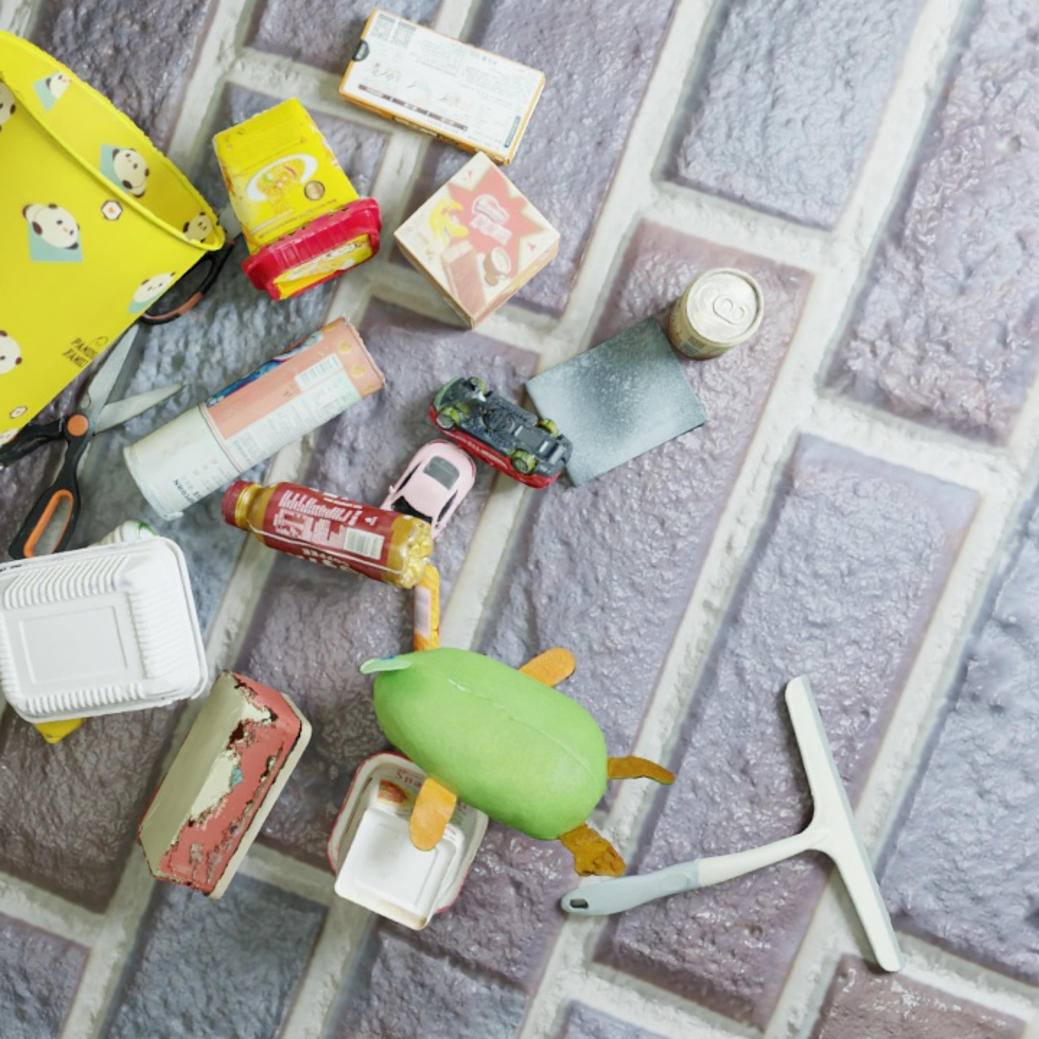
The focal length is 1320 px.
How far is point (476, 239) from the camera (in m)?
1.016
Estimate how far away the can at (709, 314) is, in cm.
101.1
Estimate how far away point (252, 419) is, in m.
1.046
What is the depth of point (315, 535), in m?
1.046
